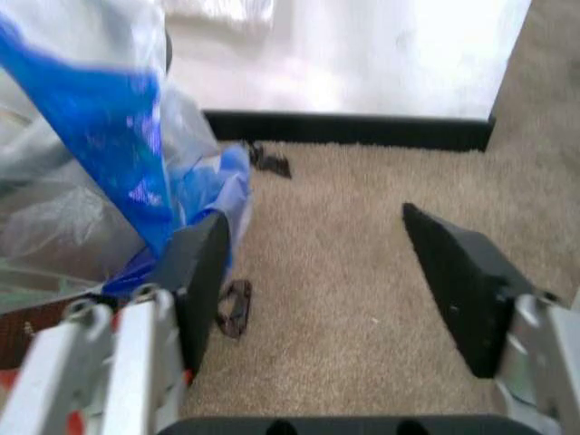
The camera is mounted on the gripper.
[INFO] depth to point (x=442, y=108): 52.7 cm.
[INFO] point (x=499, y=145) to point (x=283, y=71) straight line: 43.8 cm.
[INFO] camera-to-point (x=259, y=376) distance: 34.3 cm.
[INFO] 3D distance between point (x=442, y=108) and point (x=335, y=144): 19.6 cm.
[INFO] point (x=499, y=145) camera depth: 57.5 cm.
